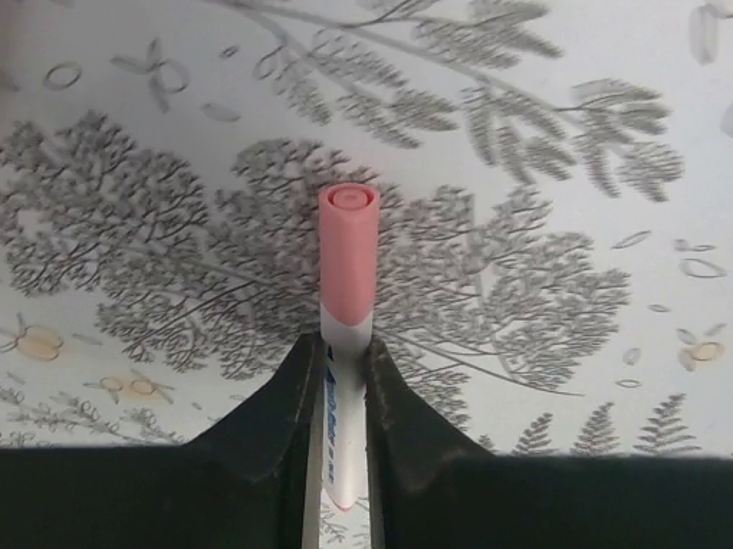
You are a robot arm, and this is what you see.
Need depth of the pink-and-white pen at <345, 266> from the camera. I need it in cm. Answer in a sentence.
The z-distance from the camera to the pink-and-white pen at <345, 266> is 12.0 cm.
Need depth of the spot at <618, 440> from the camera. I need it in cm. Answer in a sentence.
The z-distance from the camera to the spot at <618, 440> is 18.2 cm.
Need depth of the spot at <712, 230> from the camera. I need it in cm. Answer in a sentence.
The z-distance from the camera to the spot at <712, 230> is 12.6 cm.
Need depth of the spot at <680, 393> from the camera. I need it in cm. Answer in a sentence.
The z-distance from the camera to the spot at <680, 393> is 16.5 cm.
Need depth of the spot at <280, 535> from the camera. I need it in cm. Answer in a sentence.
The z-distance from the camera to the spot at <280, 535> is 6.2 cm.
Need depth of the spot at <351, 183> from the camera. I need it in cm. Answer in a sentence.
The z-distance from the camera to the spot at <351, 183> is 11.7 cm.
